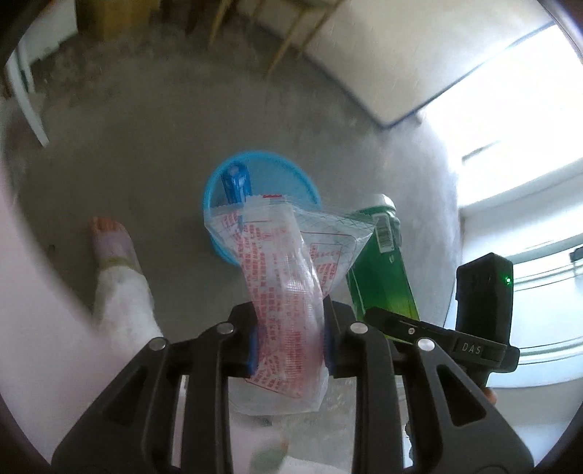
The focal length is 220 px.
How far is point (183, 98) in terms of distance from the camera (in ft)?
2.070

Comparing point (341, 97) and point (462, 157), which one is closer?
point (341, 97)

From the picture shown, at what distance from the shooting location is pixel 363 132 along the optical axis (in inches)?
40.78

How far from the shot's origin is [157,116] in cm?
57.6

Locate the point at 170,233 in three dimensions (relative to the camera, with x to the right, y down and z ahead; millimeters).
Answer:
(-327, 5, 538)

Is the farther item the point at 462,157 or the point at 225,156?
the point at 462,157

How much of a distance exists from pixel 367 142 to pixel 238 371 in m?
1.154

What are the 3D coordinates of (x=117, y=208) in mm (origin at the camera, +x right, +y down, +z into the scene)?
(-484, -66, 475)

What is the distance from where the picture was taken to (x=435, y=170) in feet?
4.554

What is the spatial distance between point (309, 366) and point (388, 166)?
45.89 inches

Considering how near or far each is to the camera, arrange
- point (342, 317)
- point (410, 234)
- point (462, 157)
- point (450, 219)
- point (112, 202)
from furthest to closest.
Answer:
point (462, 157) → point (450, 219) → point (410, 234) → point (112, 202) → point (342, 317)

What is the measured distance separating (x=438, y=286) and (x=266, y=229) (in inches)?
52.21

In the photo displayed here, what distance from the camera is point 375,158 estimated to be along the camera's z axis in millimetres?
1023

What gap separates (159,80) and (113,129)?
27.5 cm

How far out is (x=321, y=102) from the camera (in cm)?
94.6

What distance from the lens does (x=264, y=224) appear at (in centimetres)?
11.1

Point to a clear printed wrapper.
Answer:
[288,277]

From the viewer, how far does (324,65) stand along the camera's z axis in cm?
99.7
